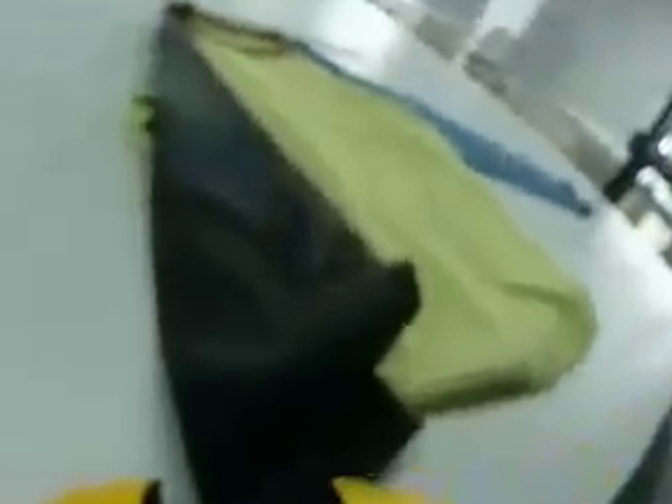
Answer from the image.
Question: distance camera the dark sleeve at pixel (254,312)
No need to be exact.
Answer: 18 cm.

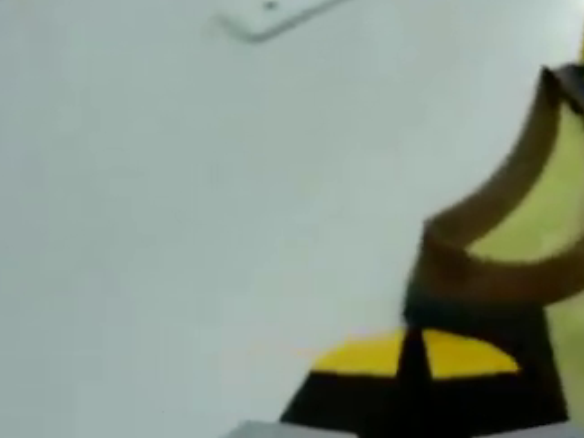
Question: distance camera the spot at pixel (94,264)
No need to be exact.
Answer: 15 cm.

